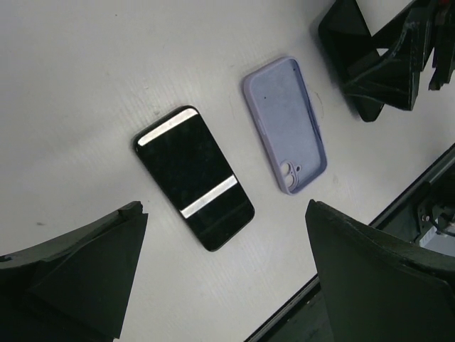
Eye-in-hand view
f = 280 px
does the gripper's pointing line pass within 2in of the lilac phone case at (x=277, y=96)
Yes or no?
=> No
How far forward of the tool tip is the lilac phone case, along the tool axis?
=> 7.2in
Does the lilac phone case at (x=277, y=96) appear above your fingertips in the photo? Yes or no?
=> Yes
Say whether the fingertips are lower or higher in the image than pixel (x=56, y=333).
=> Higher
